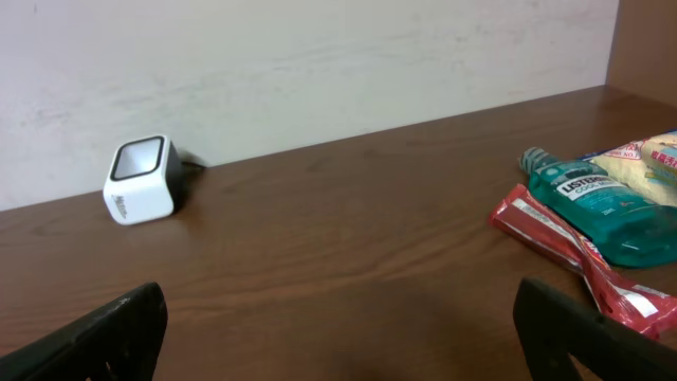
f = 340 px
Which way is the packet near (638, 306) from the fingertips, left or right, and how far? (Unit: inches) right: 7.6 in
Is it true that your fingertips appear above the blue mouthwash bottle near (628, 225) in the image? no
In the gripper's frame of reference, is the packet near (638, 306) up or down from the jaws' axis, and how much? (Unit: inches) down: 3.4 in
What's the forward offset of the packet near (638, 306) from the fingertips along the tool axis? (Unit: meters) 0.096 m
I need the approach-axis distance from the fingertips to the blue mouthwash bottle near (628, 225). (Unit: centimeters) 16.1 cm
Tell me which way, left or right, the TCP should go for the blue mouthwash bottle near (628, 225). right
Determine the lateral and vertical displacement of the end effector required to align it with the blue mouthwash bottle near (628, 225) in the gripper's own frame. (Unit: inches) right: 9.0 in, down: 2.6 in
